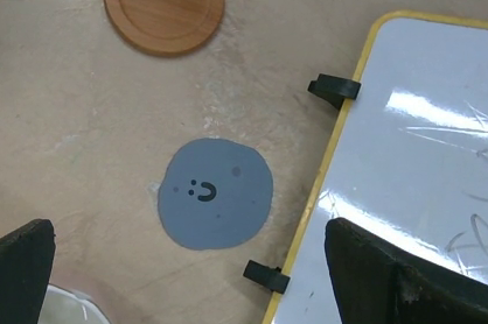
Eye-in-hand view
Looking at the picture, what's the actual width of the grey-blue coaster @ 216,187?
The grey-blue coaster @ 216,187 measures 8.5 cm across.
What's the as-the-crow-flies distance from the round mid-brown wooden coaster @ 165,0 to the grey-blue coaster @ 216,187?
In the real scene, the round mid-brown wooden coaster @ 165,0 and the grey-blue coaster @ 216,187 are separated by 14.4 cm, point to point.
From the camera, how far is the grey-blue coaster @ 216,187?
The camera's distance to the grey-blue coaster @ 216,187 comes out to 34.3 cm.
